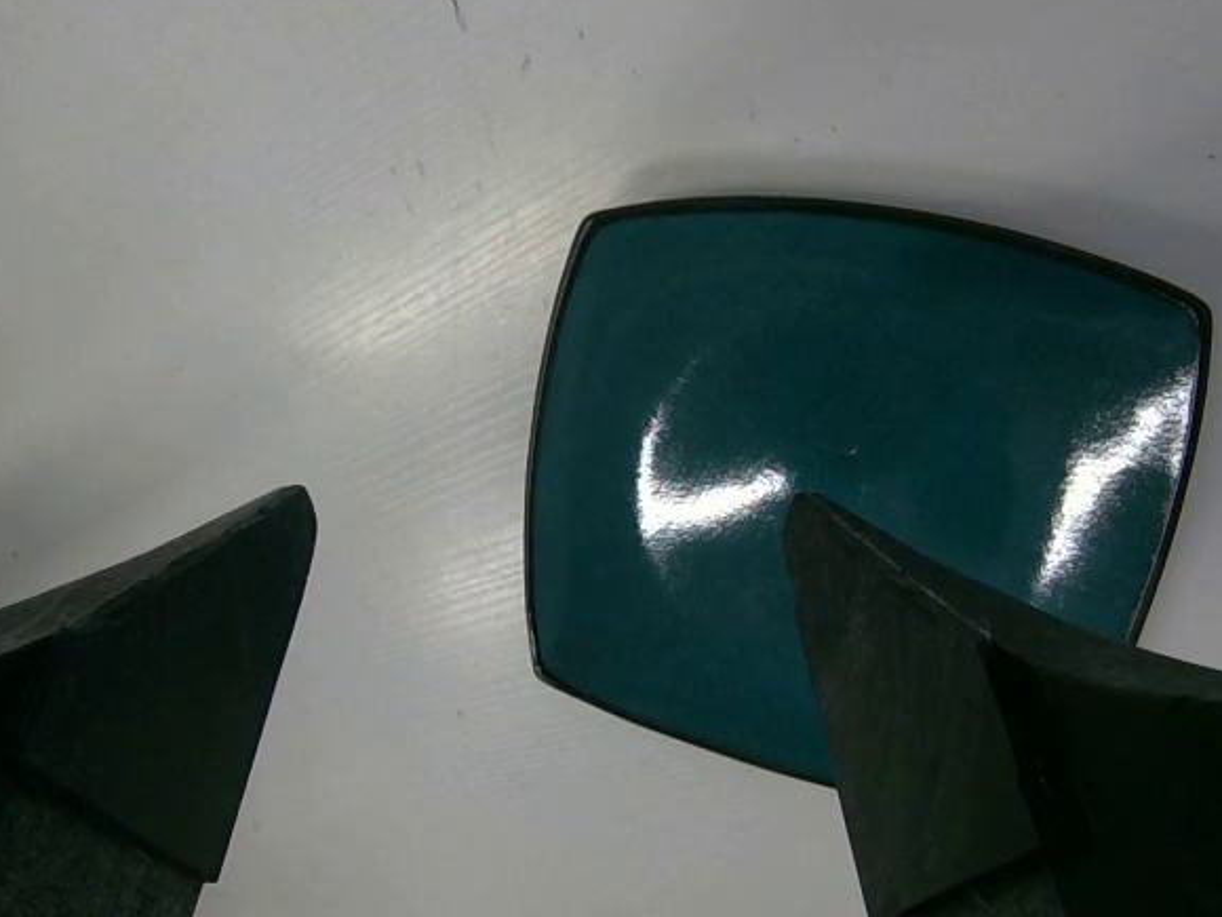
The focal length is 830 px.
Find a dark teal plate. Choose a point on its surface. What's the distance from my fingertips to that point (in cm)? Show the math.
Where the fingertips would meet: at (545, 510), depth ≈ 14.9 cm
Dark teal plate: at (987, 388), depth ≈ 23.2 cm
Forward = object depth - fingertip depth = 23.2 - 14.9 = 8.3 cm
Right of the fingertips ≈ 12.1 cm
Down from the fingertips ≈ -2.3 cm
Distance = sqrt(forward^2 + right^2 + down^2) = sqrt(8.3^2 + 12.1^2 + (-2.3)^2) = 14.9 cm
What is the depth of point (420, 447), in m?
0.315
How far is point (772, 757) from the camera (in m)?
0.282
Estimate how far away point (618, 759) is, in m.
0.323
